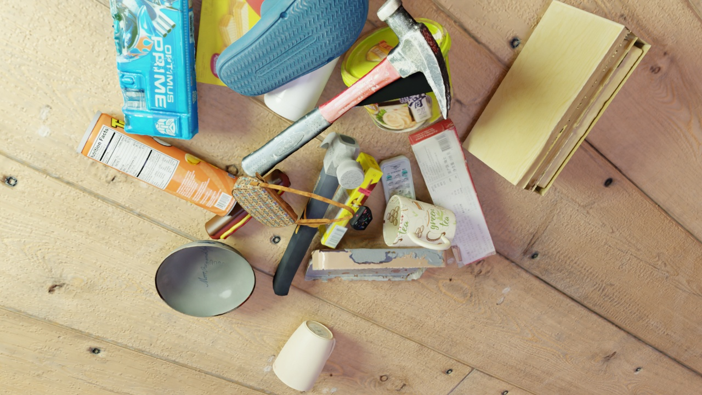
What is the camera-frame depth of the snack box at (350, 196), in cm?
79.2
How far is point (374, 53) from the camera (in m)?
0.62
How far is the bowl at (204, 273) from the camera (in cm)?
80.1
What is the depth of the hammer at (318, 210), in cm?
77.1
